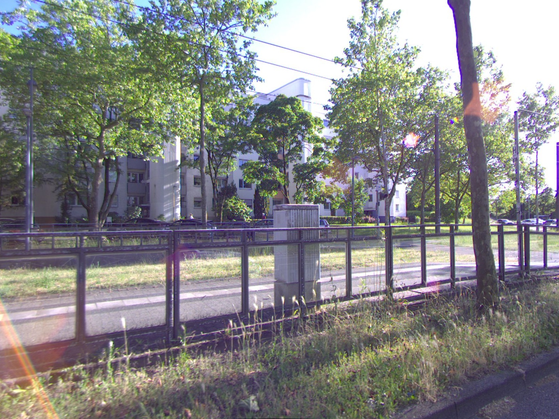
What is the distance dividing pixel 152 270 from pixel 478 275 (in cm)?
692

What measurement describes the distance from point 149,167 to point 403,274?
38.6 m

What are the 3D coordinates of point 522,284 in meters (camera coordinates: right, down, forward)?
(3.74, 1.11, 5.35)

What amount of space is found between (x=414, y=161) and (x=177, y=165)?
25885 mm

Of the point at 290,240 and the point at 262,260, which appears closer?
the point at 290,240

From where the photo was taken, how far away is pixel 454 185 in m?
48.3

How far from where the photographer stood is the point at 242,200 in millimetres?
44209

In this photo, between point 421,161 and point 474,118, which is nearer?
point 474,118

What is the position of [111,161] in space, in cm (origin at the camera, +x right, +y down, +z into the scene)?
(-1572, -431, 3199)

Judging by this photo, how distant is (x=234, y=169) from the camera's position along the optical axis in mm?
48751

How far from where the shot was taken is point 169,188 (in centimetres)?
3888

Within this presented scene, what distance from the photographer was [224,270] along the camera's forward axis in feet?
28.2

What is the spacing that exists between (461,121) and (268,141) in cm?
3564

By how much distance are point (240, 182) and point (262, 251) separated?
37053 mm

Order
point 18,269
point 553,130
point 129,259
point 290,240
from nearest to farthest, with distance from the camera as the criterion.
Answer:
point 290,240 → point 18,269 → point 129,259 → point 553,130

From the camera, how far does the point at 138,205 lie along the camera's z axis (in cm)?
3583

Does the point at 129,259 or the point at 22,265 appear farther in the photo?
the point at 129,259

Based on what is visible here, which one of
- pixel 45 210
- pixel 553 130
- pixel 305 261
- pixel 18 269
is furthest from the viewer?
pixel 45 210

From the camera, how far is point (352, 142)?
2995cm

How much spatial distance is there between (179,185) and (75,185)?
12876mm

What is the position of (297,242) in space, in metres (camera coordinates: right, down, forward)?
(0.20, 0.35, 3.78)

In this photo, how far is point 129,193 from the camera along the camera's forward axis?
4071 cm

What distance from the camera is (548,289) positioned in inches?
205
